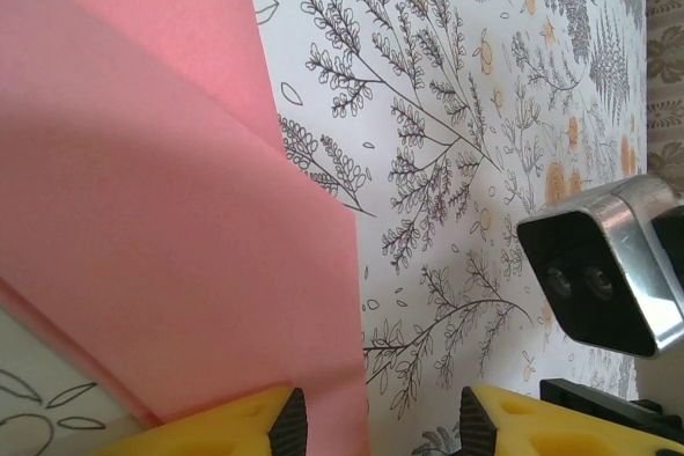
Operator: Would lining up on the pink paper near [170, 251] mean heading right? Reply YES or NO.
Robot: NO.
